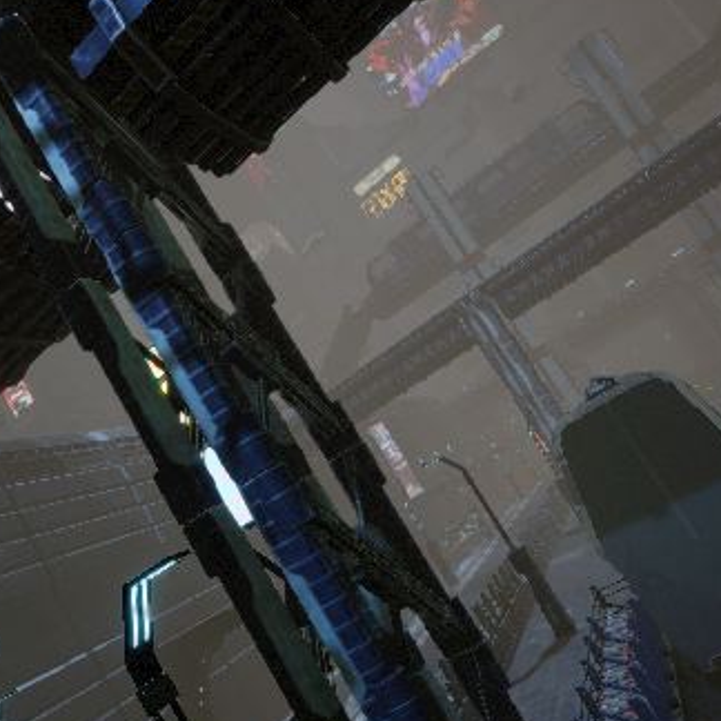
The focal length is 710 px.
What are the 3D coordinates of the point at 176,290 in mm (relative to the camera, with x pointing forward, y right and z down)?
(7992, -2102, -764)

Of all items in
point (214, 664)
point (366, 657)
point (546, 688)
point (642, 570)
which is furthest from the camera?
point (214, 664)

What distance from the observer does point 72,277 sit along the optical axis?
25.9 ft

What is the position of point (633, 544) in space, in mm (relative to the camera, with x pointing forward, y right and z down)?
(13201, 4731, 3343)

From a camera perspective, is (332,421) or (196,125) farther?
(332,421)

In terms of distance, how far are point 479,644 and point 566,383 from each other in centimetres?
5065

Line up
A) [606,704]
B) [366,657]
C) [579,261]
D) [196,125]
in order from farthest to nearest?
[579,261] > [606,704] > [196,125] > [366,657]

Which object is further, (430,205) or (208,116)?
(430,205)

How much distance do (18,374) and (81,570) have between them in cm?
1252

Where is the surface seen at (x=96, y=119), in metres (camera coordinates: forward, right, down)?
(8.88, -3.29, -2.92)

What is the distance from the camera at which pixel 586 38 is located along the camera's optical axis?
58.4 m

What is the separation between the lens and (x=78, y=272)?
7878mm

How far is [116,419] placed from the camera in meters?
47.8

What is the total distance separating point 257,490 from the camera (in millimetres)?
7099

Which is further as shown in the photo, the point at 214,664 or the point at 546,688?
the point at 214,664

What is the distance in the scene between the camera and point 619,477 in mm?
13318

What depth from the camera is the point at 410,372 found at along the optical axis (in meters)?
37.6

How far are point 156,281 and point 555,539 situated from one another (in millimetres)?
29235

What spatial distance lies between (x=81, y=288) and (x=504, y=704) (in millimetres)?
7236

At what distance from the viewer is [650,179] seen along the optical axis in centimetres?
3431

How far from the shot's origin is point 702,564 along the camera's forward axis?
1286cm

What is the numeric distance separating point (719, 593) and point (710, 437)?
266 cm

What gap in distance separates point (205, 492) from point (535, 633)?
1595 centimetres
